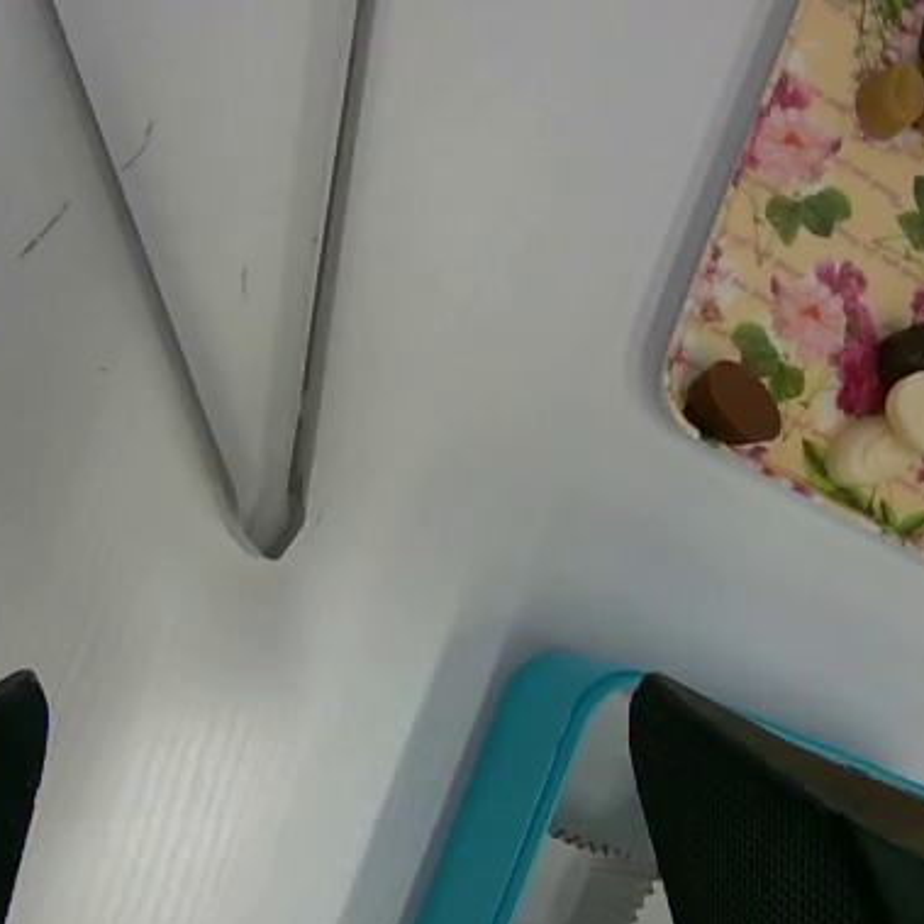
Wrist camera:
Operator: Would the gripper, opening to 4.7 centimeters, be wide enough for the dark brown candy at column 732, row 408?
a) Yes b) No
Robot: a
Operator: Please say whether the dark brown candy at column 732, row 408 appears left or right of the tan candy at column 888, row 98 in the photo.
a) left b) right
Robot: a
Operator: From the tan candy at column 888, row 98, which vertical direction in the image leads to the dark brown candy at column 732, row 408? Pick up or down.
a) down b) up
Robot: a
